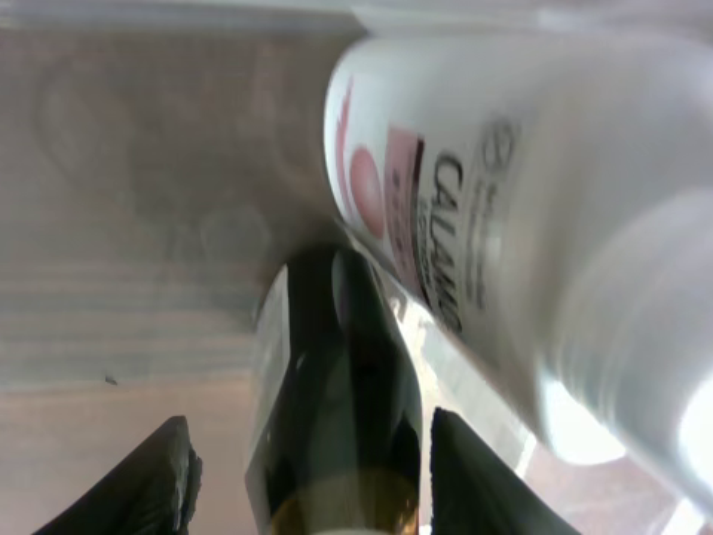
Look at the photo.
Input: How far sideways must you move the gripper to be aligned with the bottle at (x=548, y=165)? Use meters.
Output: 0.029 meters to the right
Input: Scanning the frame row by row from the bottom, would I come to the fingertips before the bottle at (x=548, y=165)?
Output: yes
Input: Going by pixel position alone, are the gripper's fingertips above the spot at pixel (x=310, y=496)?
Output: yes
